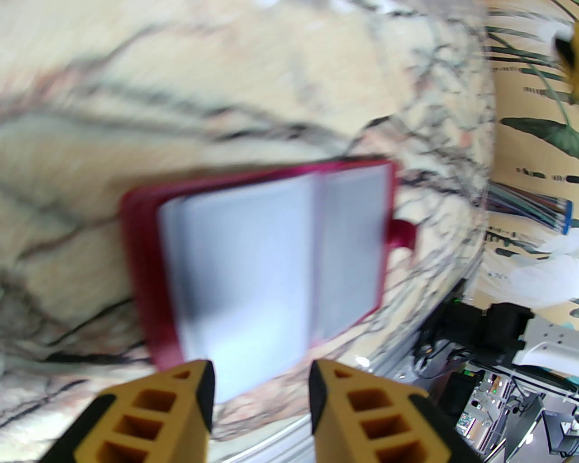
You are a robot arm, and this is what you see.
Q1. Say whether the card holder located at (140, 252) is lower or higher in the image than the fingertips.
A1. higher

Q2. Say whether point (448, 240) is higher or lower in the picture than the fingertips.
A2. higher

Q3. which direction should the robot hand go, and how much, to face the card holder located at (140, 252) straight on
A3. left 3 cm / up 3 cm

